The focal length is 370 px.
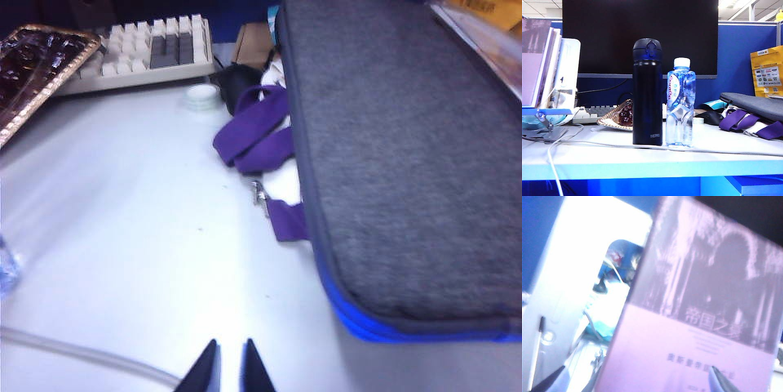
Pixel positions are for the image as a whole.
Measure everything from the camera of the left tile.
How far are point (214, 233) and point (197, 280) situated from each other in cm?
4.6

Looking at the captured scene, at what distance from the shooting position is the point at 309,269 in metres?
0.257

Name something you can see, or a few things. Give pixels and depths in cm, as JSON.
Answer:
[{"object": "grey bag", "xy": [391, 148], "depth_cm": 25.0}, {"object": "bare white tabletop", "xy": [147, 205], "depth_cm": 32.6}]

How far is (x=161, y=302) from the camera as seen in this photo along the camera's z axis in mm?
247

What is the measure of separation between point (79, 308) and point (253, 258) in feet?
0.395

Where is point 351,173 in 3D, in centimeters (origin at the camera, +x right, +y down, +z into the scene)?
(5.4, -1.4, 23.6)

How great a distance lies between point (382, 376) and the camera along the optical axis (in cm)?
19.8

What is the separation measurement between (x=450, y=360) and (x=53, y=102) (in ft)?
1.784

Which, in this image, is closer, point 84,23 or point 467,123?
point 467,123

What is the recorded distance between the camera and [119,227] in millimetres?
308

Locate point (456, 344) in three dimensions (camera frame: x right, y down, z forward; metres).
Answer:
(0.107, 0.083, 0.207)

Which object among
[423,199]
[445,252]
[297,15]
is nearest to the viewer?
[445,252]

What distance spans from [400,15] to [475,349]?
1.099 ft

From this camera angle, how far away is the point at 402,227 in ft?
0.639

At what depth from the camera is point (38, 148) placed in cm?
42.1

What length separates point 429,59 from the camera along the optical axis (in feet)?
1.068

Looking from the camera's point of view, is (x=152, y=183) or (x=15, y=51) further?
(x=15, y=51)

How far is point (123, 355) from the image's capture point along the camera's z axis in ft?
0.723
